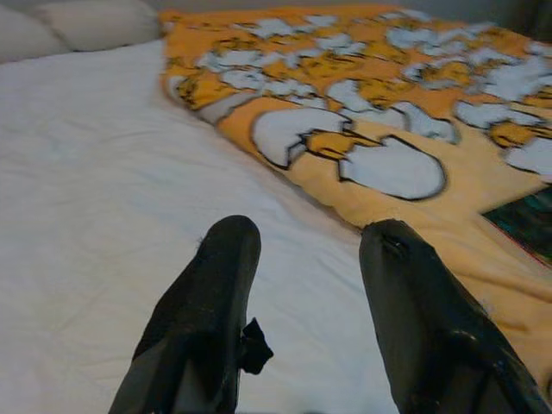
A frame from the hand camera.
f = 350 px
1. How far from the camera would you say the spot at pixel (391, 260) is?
It's 8.1 centimeters away.
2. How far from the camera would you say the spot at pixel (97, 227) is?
It's 40.2 centimeters away.
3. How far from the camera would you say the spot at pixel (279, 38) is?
It's 94.7 centimeters away.
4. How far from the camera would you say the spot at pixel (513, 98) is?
It's 61.1 centimeters away.
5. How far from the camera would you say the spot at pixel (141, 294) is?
It's 32.9 centimeters away.
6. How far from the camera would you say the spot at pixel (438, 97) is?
It's 62.1 centimeters away.
